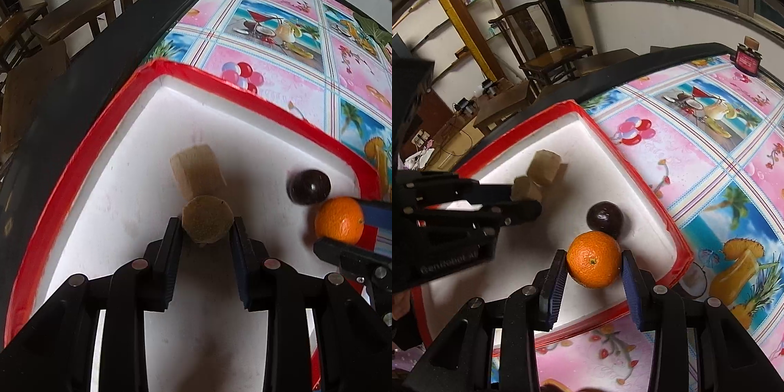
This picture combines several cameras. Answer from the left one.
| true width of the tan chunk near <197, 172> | 25 millimeters |
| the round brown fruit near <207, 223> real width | 26 millimeters |
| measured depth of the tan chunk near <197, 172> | 118 millimeters |
